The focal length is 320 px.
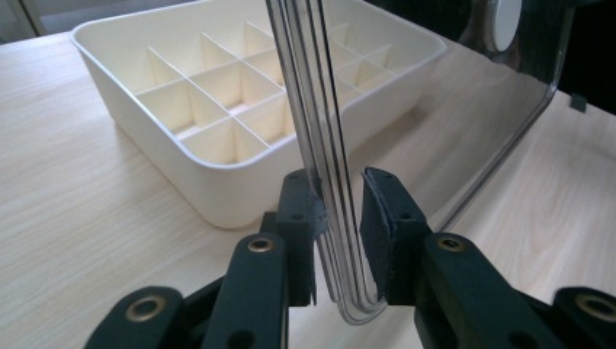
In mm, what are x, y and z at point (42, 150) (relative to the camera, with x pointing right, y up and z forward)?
(-217, 20, 256)

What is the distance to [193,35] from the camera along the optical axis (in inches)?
12.50

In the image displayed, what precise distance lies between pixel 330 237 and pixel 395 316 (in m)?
0.150

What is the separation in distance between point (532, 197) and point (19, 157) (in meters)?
0.452

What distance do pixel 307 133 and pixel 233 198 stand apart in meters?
0.131

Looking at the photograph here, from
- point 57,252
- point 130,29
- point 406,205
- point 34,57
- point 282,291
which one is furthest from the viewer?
point 34,57

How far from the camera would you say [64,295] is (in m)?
0.188

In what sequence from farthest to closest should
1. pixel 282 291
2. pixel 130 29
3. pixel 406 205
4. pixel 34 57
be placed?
pixel 34 57 → pixel 130 29 → pixel 406 205 → pixel 282 291

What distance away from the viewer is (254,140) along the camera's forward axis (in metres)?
0.234

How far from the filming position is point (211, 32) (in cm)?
32.9

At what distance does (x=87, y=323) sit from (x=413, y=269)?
195mm

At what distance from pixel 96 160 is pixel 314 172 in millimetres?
246

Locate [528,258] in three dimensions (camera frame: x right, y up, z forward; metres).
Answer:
(0.181, -0.068, 0.257)

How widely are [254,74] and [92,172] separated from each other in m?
0.159

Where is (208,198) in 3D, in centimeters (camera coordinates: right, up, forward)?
(-6.4, -1.5, 20.2)

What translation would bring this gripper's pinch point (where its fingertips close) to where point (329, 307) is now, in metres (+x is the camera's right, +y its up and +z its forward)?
(0.004, -0.080, 0.094)

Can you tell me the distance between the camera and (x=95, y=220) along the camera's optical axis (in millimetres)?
223

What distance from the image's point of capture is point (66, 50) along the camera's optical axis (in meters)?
0.349

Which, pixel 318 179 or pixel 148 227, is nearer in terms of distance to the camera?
pixel 318 179

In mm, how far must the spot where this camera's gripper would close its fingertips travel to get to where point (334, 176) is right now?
29

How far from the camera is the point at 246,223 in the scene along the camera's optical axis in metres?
0.231

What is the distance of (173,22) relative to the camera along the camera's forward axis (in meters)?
0.296

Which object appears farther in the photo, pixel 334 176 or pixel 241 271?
pixel 334 176

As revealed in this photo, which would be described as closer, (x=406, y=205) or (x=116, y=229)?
(x=406, y=205)

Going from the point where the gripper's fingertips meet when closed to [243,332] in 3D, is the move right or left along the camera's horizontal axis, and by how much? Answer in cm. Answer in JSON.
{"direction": "left", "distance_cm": 2.0}

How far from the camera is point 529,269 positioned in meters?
0.250

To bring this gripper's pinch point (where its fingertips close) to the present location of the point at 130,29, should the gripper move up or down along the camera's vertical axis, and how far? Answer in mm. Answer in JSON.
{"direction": "up", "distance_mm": 133}
